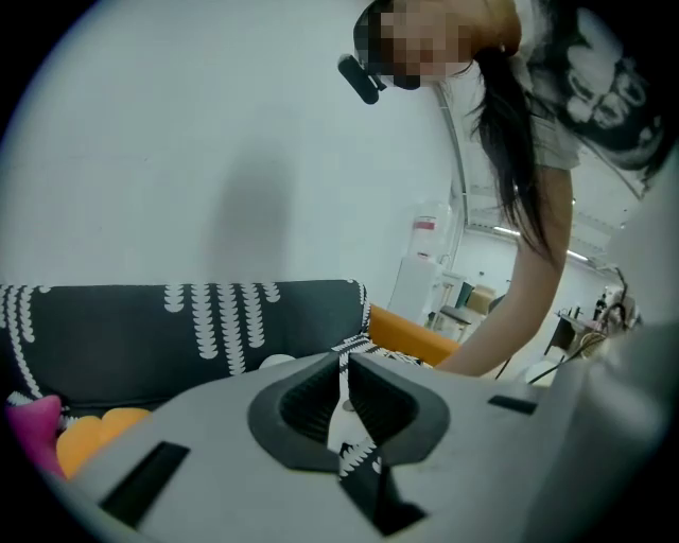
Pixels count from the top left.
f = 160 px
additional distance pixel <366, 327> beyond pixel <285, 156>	15.5 in.
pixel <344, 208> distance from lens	26.1 in.
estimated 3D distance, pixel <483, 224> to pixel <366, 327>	236.1 in.
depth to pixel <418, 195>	47.2 in.
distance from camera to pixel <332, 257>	27.4 in.
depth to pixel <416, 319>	48.0 in.
